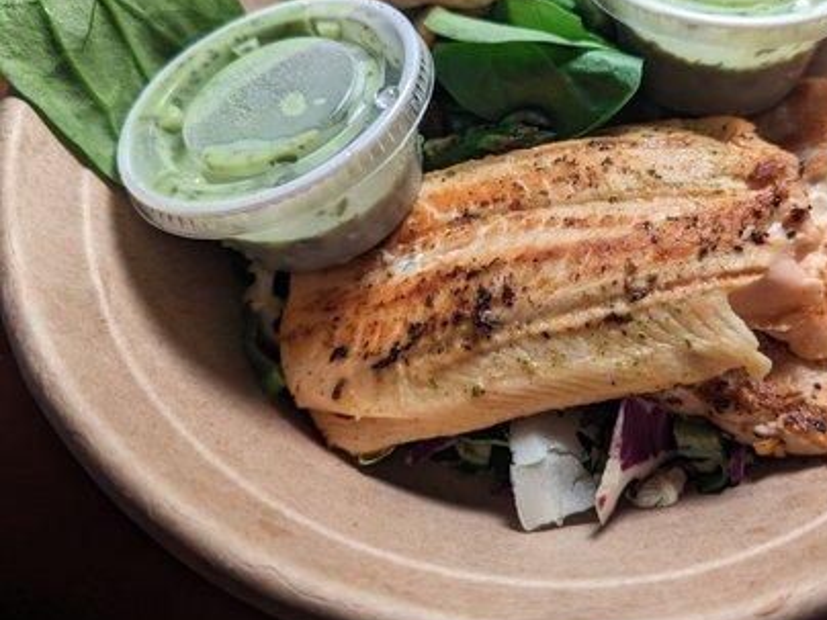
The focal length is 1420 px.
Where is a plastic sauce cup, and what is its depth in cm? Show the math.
Location: (283, 131)
Opposite edges: (132, 197), (430, 70)
Apparent size = √((430 − 132)² + (197 − 70)²) = 324 px
Real size ≈ 6.5 cm
Distance from the camera = focal length × real size ÷ apparent size = 1420 × 6.5 ÷ 324 = 28.5 cm
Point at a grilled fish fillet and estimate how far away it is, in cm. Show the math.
Location: (547, 283)
Opposite edges: (285, 377), (801, 193)
Apparent size = √((801 − 285)² + (377 − 193)²) = 548 px
Real size ≈ 10.8 cm
Distance from the camera = focal length × real size ÷ apparent size = 1420 × 10.8 ÷ 548 = 28.0 cm
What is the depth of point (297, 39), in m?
0.30
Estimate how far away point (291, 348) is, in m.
0.29
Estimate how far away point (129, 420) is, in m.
0.26
